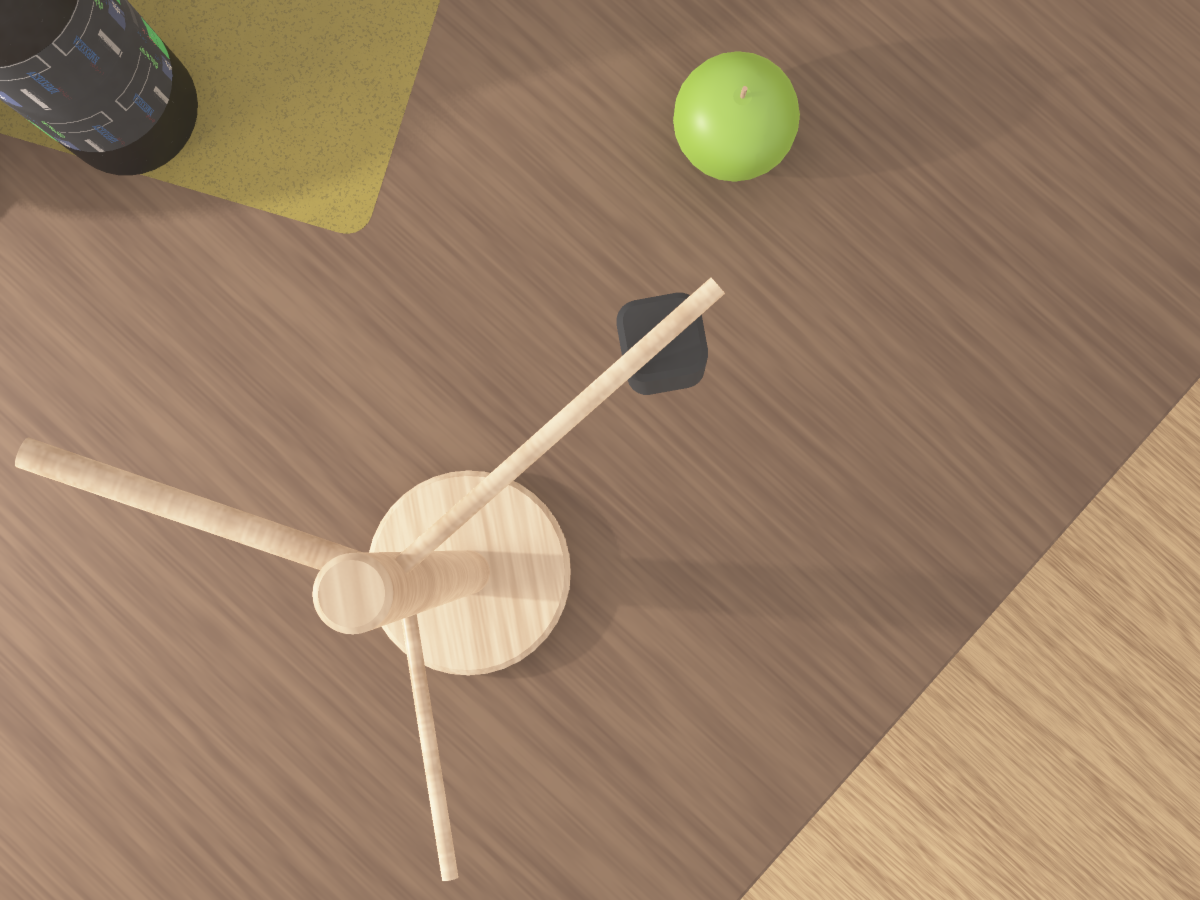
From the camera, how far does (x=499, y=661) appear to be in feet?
2.068

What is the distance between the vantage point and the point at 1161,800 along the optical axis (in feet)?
5.012

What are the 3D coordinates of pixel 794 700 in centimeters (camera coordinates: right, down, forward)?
(10.2, 13.1, 64.2)

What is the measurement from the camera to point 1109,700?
1538mm

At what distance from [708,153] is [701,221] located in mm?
50

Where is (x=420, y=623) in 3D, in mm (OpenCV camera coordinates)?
(-93, 90, 632)

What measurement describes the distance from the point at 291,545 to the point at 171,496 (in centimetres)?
4.4

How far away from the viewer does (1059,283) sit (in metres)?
0.659

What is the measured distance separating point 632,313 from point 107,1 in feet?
1.096

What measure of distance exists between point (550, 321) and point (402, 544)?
5.60 inches

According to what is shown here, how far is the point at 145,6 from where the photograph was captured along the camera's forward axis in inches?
26.49

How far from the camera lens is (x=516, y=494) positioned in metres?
0.637

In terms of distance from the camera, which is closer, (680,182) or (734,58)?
(734,58)

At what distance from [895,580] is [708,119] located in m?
0.258

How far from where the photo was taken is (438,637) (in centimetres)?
63.1

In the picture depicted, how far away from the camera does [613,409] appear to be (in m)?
0.654

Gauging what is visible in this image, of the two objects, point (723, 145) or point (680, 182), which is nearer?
point (723, 145)

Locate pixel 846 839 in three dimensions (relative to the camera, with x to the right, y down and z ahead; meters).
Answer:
(0.307, 0.485, 1.526)

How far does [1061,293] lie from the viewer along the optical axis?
658 mm
